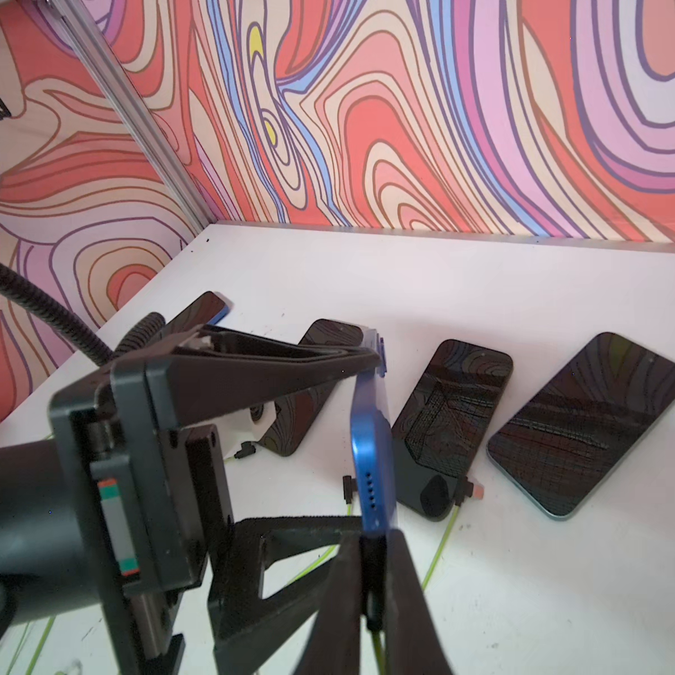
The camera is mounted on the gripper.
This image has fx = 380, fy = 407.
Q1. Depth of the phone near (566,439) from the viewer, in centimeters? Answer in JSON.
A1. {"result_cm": 28.1}

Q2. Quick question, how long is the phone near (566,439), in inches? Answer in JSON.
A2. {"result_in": 5.9}

